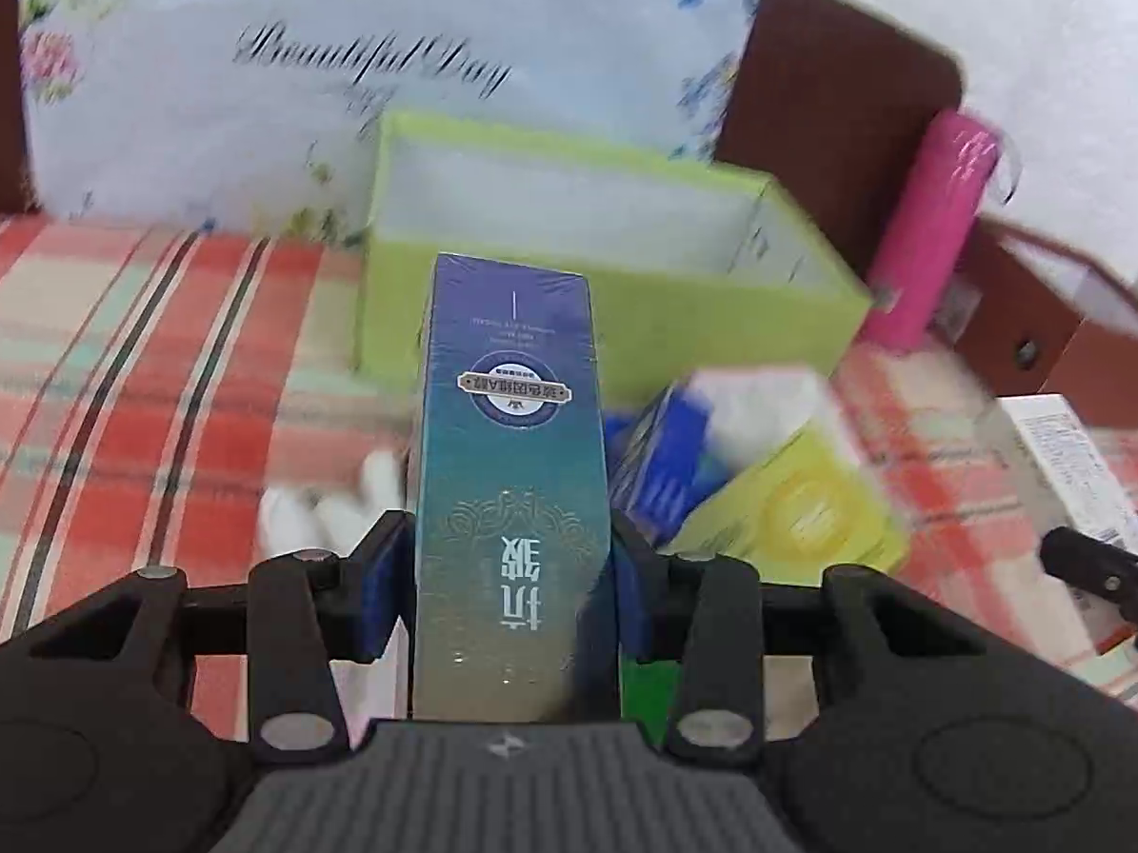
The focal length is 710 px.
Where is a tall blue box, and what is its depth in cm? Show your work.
Pixel: (509, 499)
Opposite edges: (417, 487), (607, 487)
Apparent span = 607 - 417 = 190 px
Real span ≈ 3.8 cm
Distance = focal length × real span / apparent span = 710 × 3.8 / 190 = 14.2 cm
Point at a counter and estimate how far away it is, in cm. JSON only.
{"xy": [37, 395], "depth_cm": 30.1}
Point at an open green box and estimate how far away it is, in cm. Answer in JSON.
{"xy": [609, 241], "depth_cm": 49.8}
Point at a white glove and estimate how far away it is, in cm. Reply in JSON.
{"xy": [323, 508], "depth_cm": 27.2}
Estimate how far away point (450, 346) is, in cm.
15.5
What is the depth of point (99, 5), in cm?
35.3
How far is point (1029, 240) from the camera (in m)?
0.569
